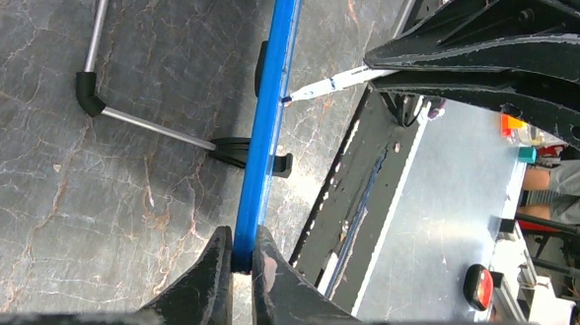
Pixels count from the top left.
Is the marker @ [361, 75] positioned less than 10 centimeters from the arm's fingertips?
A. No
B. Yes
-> A.
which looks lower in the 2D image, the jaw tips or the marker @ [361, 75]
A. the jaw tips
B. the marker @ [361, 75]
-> A.
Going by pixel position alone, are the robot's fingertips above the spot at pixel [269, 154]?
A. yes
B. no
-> B.
